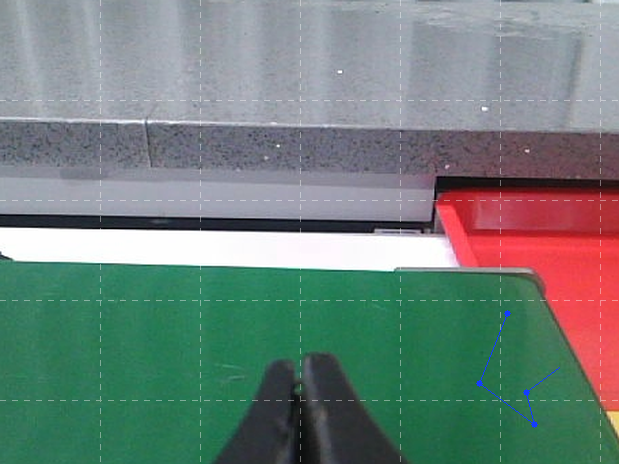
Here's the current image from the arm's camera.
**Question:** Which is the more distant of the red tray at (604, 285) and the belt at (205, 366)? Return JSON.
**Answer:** {"estimate": "red tray"}

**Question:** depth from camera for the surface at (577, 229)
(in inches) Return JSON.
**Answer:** {"estimate_in": 21.3}

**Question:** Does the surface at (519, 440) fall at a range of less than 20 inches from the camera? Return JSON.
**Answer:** {"estimate": true}

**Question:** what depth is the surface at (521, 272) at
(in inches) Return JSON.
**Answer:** {"estimate_in": 14.3}

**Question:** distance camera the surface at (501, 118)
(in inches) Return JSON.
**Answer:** {"estimate_in": 20.5}

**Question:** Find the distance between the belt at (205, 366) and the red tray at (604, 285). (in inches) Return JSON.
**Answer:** {"estimate_in": 12.7}

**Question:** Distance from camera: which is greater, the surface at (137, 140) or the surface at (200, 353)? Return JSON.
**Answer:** {"estimate": "surface at (137, 140)"}

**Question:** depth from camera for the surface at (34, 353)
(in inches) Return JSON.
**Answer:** {"estimate_in": 11.6}

